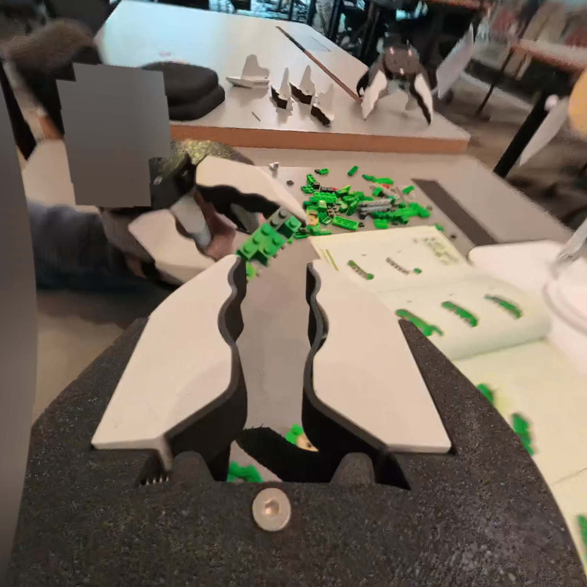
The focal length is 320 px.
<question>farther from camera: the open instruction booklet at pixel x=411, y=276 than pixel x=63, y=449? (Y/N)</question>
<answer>Y</answer>
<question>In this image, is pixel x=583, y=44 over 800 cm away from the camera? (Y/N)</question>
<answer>N</answer>
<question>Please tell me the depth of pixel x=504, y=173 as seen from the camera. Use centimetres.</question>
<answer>Roughly 216 cm from the viewpoint.</answer>
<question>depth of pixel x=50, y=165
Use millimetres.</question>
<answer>410 mm.</answer>
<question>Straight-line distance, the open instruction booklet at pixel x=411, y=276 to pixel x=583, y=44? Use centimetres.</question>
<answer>Estimated: 499 cm.</answer>
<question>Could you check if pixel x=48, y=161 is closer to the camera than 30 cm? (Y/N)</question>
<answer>N</answer>
